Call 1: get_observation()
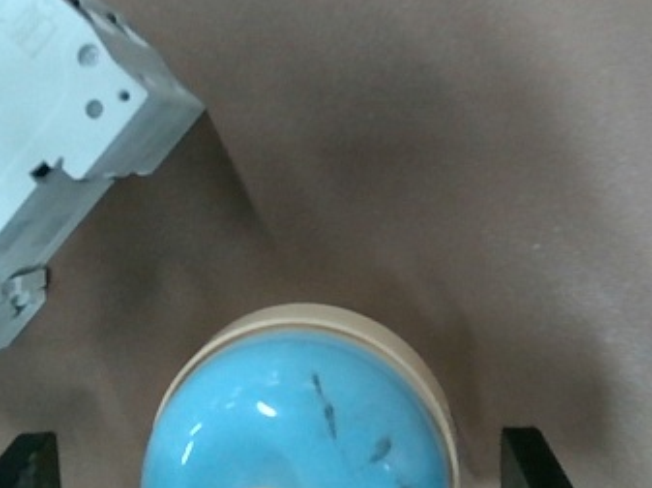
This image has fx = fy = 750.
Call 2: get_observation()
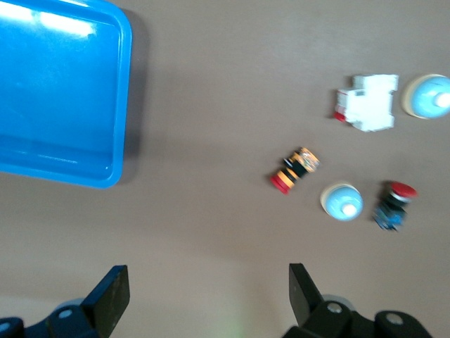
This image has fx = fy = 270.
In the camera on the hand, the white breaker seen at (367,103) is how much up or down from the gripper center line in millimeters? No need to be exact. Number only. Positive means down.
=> -127
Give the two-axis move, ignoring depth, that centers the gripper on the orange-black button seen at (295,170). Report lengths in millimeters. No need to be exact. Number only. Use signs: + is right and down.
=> [121, -29]
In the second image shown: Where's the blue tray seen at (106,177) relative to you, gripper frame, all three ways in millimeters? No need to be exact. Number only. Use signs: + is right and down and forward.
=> [-176, -18, 269]
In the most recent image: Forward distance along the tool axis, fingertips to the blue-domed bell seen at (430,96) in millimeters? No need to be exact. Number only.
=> 230
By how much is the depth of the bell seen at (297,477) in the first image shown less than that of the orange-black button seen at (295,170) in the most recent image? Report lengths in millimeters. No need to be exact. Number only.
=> 301
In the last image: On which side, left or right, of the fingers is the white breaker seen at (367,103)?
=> right
